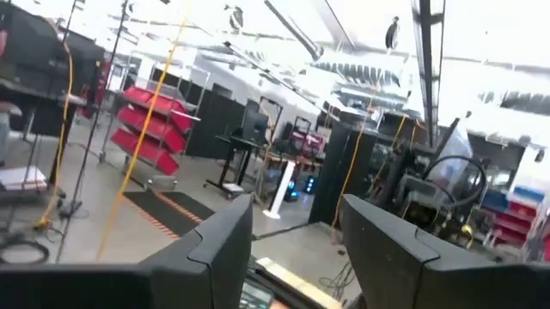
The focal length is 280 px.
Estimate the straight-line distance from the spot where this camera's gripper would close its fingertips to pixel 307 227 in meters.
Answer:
4.389

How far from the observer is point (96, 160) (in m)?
4.132

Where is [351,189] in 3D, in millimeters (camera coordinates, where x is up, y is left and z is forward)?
(-495, -1151, 4292)

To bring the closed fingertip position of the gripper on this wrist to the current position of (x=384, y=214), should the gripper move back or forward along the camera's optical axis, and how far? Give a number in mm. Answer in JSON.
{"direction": "back", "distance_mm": 25}

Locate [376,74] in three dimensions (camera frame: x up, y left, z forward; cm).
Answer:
(135.3, -162.4, 452.1)

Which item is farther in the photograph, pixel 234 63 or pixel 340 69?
pixel 234 63

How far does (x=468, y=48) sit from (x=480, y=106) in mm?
1070

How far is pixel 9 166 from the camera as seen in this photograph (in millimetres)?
2545

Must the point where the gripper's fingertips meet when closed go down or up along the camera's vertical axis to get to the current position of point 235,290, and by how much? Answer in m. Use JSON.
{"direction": "down", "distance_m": 0.018}

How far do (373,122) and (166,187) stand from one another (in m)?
3.759

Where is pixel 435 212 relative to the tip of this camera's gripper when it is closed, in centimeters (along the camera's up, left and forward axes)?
(-6.5, -23.0, 31.0)

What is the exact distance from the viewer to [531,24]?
2.838 meters

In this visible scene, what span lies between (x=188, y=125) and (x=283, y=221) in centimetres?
198.7

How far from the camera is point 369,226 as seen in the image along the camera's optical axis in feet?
0.272

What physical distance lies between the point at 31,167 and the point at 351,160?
3851 mm

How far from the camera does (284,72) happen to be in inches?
201.02

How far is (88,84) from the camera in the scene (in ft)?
7.919

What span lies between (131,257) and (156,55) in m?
3.608

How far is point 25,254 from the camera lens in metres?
1.793

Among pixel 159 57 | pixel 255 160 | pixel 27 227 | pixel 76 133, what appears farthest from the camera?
pixel 255 160

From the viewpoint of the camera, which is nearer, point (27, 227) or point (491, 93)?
point (27, 227)

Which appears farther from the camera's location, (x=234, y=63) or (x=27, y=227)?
(x=234, y=63)

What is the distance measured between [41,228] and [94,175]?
5.116ft

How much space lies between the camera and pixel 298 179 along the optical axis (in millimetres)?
5387

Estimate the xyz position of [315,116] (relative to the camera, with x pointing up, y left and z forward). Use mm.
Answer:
(765, -721, 5211)

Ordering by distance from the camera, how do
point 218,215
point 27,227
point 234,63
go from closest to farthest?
point 218,215 < point 27,227 < point 234,63

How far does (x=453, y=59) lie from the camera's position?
3.536 meters
